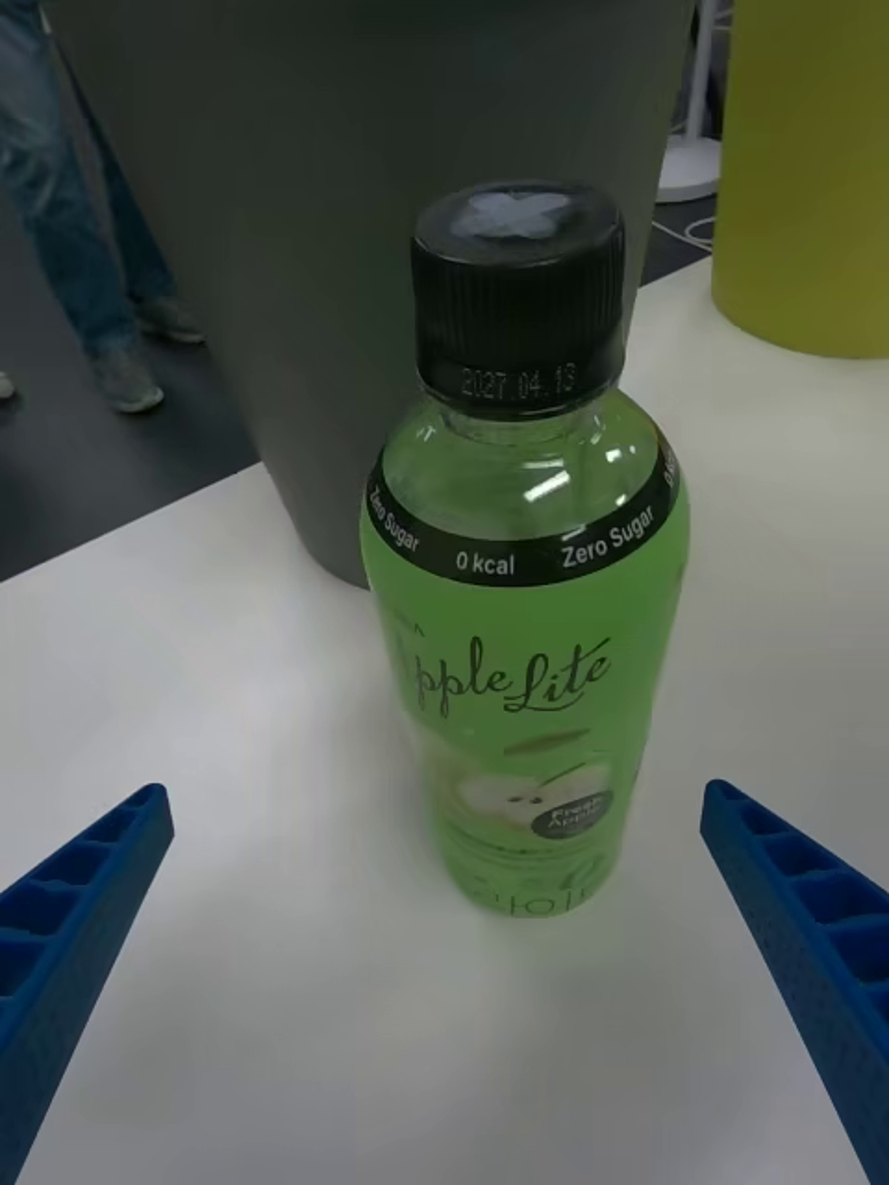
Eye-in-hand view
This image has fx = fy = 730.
[request] Need to know the nearer one: the gray bin near (369, 224) or the plastic bottle near (526, 630).
[reply] the plastic bottle
[request] Is the plastic bottle near (526, 630) small enough across to fit a 0.03 m opening? (yes/no)
[reply] no
[request] How far into the scene is the green bin near (813, 186), counting from the camera?
[reply] 0.361 m
